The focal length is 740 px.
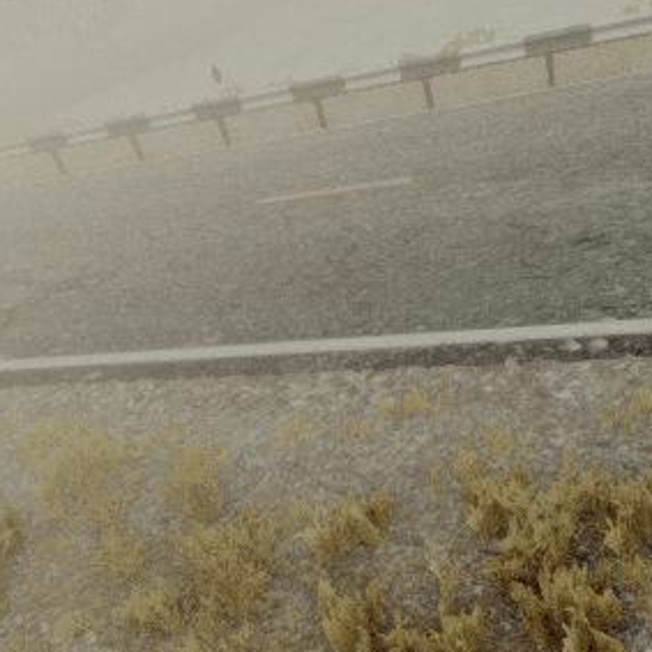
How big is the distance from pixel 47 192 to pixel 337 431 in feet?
36.9

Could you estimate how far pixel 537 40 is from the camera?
11.6 m

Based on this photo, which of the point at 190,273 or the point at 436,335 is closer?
the point at 436,335

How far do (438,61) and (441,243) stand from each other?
5.68 m

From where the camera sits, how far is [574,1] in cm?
2187

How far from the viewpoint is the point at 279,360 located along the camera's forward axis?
267 inches

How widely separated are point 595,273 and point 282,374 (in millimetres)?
2874

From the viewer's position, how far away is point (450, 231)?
7.84m

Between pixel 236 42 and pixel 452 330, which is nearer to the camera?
pixel 452 330

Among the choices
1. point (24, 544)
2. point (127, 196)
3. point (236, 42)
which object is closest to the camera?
point (24, 544)

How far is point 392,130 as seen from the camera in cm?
1209

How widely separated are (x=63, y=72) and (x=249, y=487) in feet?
105

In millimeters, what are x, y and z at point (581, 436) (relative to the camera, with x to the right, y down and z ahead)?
(1747, 759, 4797)

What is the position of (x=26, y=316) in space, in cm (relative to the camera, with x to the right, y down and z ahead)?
(-353, -2, 942)

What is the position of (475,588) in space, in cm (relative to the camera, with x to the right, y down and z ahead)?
(85, 149, 394)

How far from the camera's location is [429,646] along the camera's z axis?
341 centimetres

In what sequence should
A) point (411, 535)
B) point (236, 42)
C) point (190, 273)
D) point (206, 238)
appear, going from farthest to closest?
point (236, 42) → point (206, 238) → point (190, 273) → point (411, 535)

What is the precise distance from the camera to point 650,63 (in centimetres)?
1212

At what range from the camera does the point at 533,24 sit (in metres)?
20.7

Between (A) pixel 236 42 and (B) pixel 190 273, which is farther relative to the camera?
(A) pixel 236 42

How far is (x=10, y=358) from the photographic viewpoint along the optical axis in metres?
8.56

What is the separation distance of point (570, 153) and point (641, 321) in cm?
379
